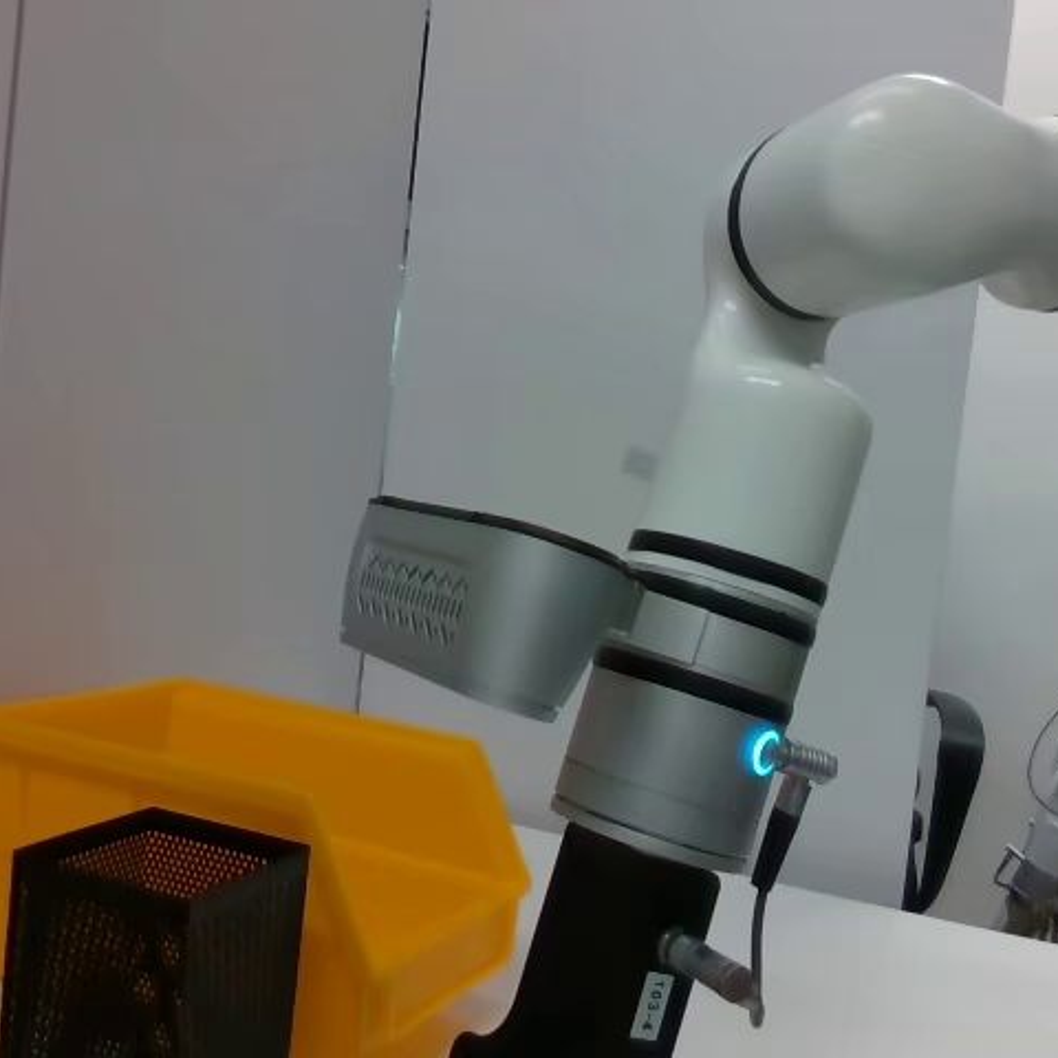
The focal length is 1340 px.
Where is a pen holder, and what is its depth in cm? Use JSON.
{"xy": [150, 937], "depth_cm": 42.1}
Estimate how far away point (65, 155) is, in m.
0.634
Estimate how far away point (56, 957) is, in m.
0.433
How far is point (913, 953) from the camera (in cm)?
76.5
